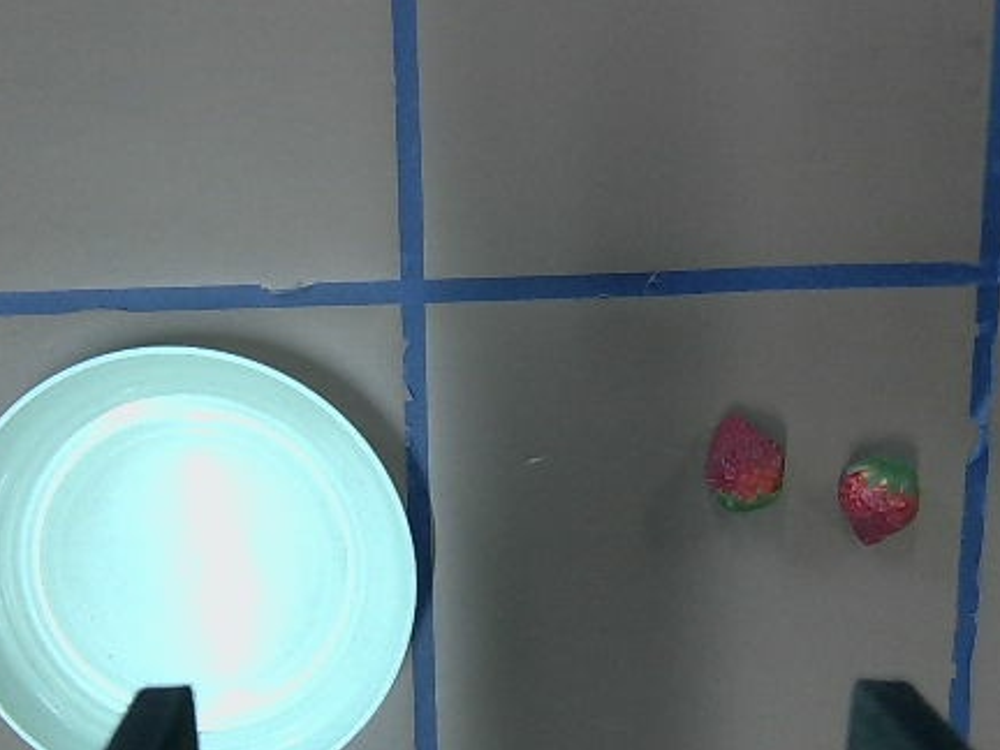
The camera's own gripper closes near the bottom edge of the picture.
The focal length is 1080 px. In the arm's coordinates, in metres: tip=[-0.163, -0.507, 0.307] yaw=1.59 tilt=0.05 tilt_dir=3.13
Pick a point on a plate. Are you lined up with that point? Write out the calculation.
Plate: pixel (174, 515)
Where the gripper would land: (485, 431)
Gap right in the picture ≈ -0.133 m
Gap up in the picture ≈ -0.033 m
Picture right, in the arm's axes = (cos(yaw), sin(yaw)) = (cos(1.59), sin(1.59)) = (-0.019, 1.000)
Picture up, in the arm's axes = (-sin(yaw), cos(yaw)) = (-1.000, -0.019)
Move = gap right × picture right + gap up × picture up = -0.133 × (-0.019, 1.000) + (-0.033) × (-1.000, -0.019) = (0.036, -0.132) m
Goal = tip + move = (-0.163, -0.507) + (0.036, -0.132) = (-0.127, -0.639) m
Length of the move = √(0.036² + (-0.132)²) = 0.137 m
Lined up (within 0.02 m)? 0.137 ≥ 0.02, so no
